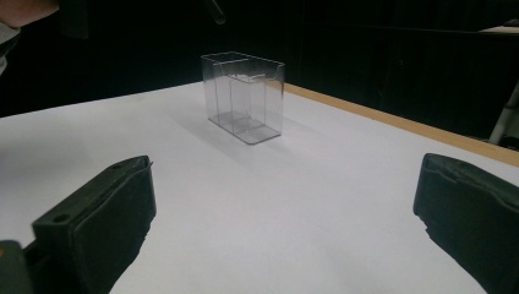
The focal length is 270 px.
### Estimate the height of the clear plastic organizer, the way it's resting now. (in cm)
roughly 10 cm

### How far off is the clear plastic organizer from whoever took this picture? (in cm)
roughly 33 cm

